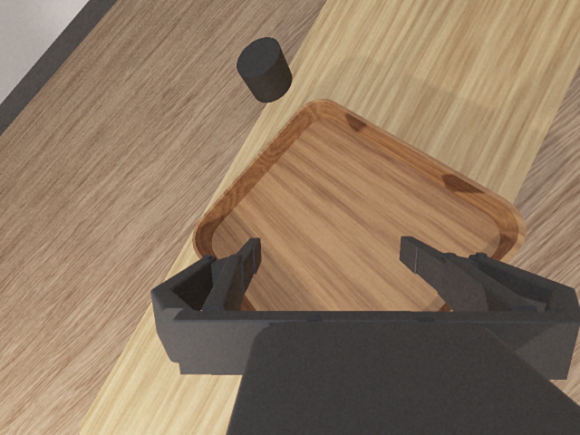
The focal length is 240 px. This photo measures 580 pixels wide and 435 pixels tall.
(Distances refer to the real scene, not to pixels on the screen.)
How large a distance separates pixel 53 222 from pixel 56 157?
0.480ft

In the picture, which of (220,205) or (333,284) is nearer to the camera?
(333,284)

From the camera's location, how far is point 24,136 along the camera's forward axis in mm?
536

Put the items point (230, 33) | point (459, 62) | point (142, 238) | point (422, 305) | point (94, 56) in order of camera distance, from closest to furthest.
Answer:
point (422, 305) → point (459, 62) → point (142, 238) → point (230, 33) → point (94, 56)

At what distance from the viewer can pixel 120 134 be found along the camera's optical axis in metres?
0.41

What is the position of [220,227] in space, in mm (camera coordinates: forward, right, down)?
(275, -80, 12)

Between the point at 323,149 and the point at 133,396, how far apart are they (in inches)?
13.38

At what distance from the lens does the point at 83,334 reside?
0.31 meters

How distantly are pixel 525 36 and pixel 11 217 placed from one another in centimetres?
81.1

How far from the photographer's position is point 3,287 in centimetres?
40.6

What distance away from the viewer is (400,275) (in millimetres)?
199

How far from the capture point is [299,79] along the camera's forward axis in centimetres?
29.7

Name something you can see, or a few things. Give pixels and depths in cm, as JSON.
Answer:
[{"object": "tray", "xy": [350, 217], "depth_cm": 22.6}, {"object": "cylinder", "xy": [265, 70], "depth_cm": 26.4}]

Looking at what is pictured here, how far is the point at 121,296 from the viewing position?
0.31m

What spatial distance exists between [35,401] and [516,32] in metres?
0.69

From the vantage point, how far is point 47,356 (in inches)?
12.79

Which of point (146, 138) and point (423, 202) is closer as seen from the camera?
point (423, 202)

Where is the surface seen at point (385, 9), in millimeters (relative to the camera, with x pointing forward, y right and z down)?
(279, 113, -245)
